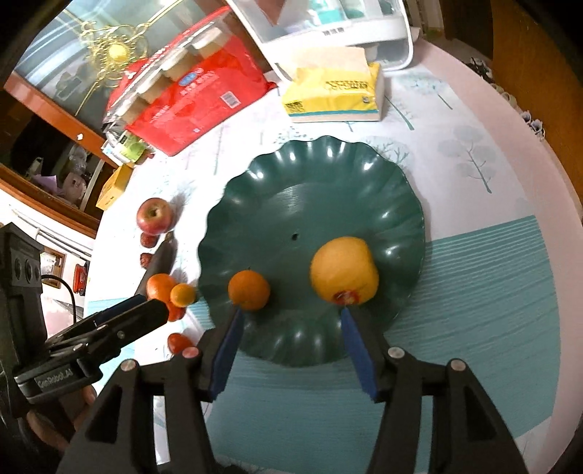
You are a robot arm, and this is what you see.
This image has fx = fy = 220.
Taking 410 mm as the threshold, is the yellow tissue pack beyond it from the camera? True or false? false
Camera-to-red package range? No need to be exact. around 314 mm
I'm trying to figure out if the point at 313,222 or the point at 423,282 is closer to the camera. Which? the point at 423,282
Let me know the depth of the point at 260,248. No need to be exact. around 241 mm
